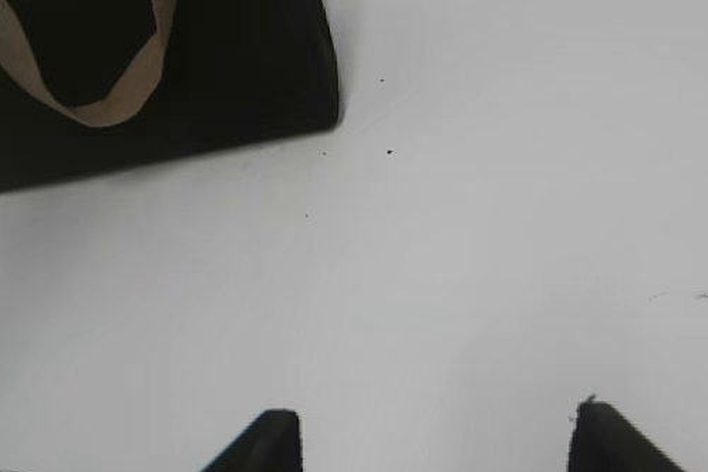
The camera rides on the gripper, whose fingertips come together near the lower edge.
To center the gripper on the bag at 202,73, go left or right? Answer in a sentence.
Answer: To grasp the bag at 202,73, the jaws have to slide left.
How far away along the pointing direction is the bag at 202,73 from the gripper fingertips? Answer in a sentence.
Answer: Looking down the gripper's axis, the fingertips are behind the bag at 202,73 by 12.8in.
